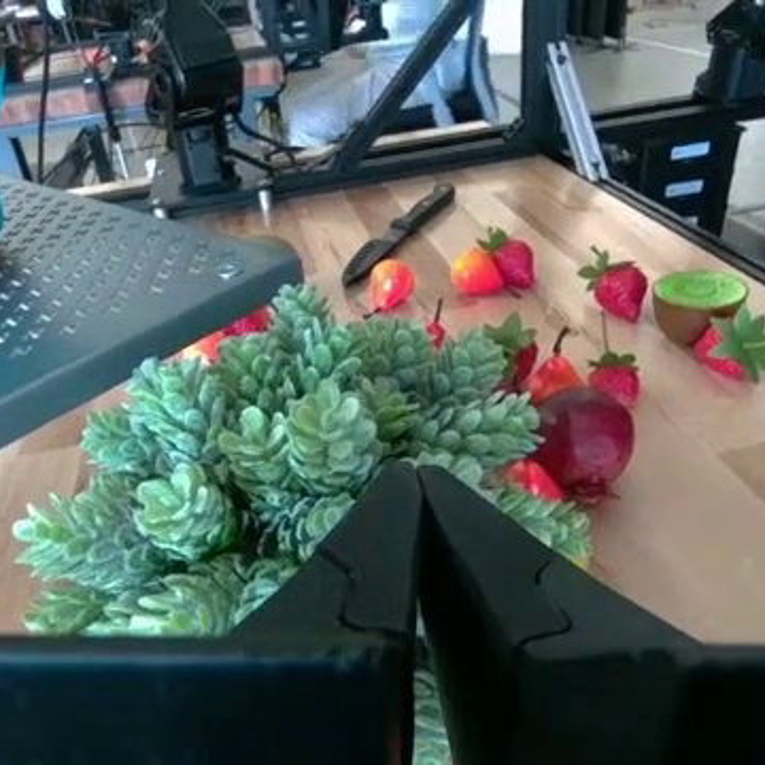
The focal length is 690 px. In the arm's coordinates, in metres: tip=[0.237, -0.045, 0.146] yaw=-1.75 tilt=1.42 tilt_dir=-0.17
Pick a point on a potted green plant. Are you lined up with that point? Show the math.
Potted green plant: at (304, 434)
Where the gripper would land if lowered straight down: below the picture
Gap right in the picture ≈ -0.021 m
Gap up in the picture ≈ 0.040 m
Picture right, in the arm's axes = (cos(yaw), sin(yaw)) = (cos(-1.75), sin(-1.75)) = (-0.178, -0.984)
Picture up, in the arm's axes = (-sin(yaw), cos(yaw)) = (0.984, -0.178)
Move = gap right × picture right + gap up × picture up = -0.021 × (-0.178, -0.984) + 0.040 × (0.984, -0.178) = (0.043, 0.014) m
Target = tip + move = (0.237, -0.045) + (0.043, 0.014) = (0.280, -0.031) m
Distance to move = √(0.043² + 0.014²) = 0.045 m
Lined up (within 0.02 m)? 0.045 ≥ 0.02, so no
